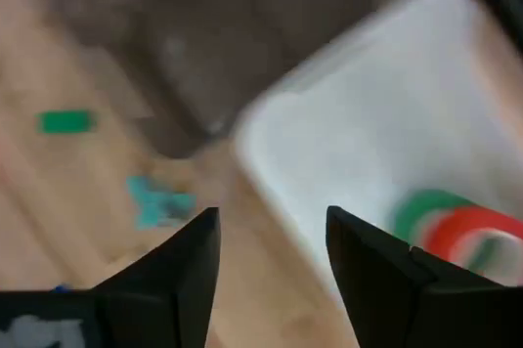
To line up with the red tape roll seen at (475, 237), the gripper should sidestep right.
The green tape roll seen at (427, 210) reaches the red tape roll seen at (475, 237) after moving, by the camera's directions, 33mm to the right, 19mm down and 7mm back.
